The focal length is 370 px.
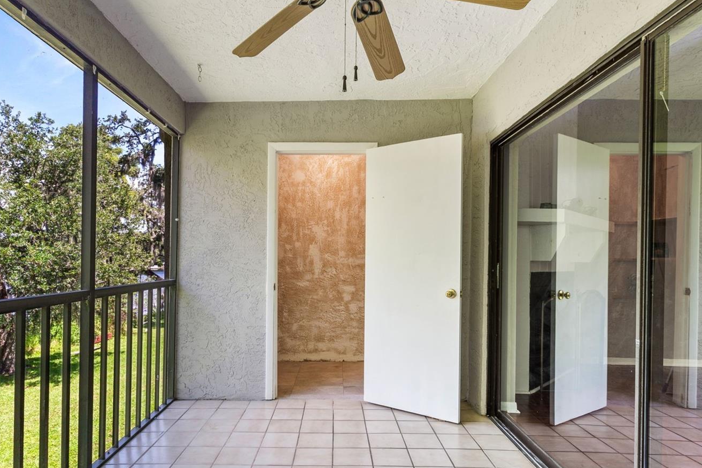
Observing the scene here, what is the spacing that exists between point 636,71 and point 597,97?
25 cm

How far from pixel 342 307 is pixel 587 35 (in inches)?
130

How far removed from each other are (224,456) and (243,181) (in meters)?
1.99

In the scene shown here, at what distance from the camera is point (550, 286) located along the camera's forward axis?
7.16 feet

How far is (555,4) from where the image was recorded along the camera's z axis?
197 centimetres

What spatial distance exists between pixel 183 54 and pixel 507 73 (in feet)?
6.78

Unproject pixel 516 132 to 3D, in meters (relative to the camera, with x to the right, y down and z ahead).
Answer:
(1.07, -0.66, 2.55)

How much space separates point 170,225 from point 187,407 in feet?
4.74

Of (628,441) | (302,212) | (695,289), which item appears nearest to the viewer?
(695,289)

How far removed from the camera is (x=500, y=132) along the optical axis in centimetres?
268

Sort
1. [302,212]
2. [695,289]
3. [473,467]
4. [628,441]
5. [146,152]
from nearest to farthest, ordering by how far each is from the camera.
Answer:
[695,289] → [628,441] → [473,467] → [146,152] → [302,212]

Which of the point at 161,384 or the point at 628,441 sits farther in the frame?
the point at 161,384

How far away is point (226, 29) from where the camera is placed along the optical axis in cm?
209

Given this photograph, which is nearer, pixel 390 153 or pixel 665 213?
pixel 665 213

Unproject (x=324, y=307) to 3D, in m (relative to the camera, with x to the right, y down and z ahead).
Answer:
(-0.32, 0.87, 4.30)

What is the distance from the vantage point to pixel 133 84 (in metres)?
2.26

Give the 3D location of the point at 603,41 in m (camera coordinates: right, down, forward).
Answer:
(1.03, -0.79, 1.65)

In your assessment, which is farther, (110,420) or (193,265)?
(193,265)

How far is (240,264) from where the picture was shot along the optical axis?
3.01 m

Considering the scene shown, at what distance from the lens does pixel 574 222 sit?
198cm

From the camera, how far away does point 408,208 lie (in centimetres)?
288

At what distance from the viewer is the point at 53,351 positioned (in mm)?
1709

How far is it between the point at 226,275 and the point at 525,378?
231 centimetres
